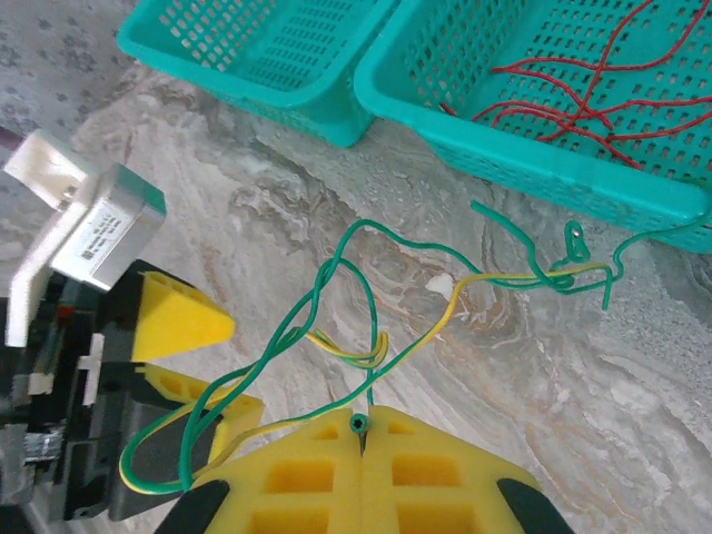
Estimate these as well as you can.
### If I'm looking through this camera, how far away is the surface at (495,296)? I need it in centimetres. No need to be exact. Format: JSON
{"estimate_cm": 30}

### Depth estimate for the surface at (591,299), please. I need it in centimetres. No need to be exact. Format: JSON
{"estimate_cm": 28}

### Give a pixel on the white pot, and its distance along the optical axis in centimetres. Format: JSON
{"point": null, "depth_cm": null}

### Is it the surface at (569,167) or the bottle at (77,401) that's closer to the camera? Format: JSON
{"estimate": null}

